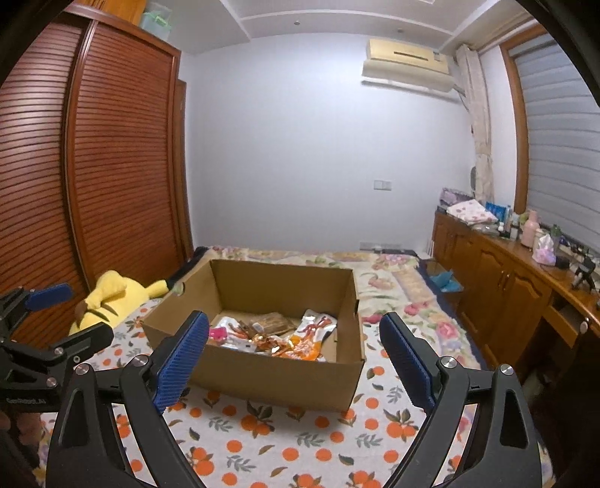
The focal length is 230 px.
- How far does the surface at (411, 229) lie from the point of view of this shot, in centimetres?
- Close to 208.5 centimetres.
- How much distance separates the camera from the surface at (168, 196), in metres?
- The depth is 1.183 metres.
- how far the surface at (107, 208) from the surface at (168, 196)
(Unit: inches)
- About 18.6 inches, straight-line.
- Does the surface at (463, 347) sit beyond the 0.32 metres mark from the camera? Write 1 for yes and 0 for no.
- 1
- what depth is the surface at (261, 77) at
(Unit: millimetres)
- Maybe 1738 millimetres.
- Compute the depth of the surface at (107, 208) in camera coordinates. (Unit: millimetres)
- Somewhere near 733 millimetres.
